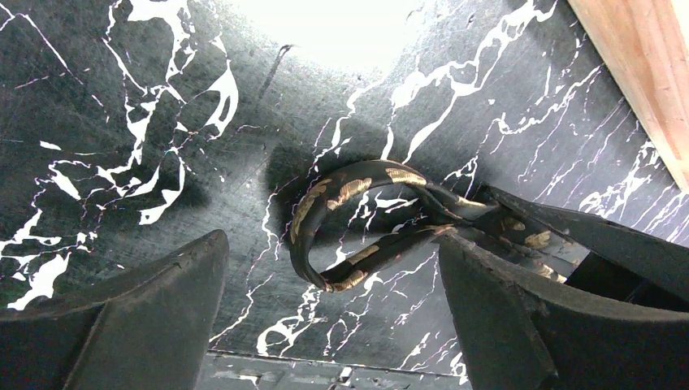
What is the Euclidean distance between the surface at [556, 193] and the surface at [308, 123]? 21.1 centimeters
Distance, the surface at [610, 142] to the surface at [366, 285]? 21.3 centimeters
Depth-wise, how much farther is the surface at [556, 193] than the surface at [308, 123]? 10.3 centimeters
